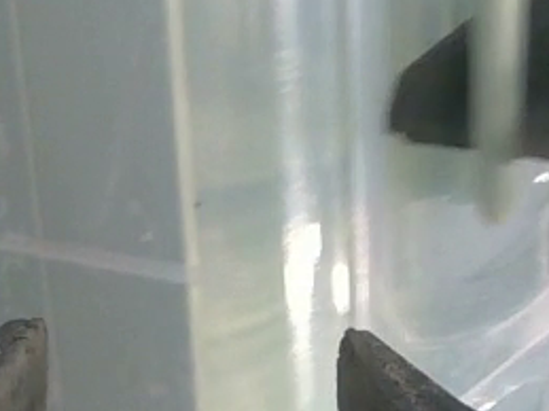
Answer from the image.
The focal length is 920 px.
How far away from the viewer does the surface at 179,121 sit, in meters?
About 0.151 meters
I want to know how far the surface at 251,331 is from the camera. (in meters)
About 0.166 meters
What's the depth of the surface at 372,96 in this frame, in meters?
About 0.172 meters
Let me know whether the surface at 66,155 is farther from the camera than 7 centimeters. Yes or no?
Yes
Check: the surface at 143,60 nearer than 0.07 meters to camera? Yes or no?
No
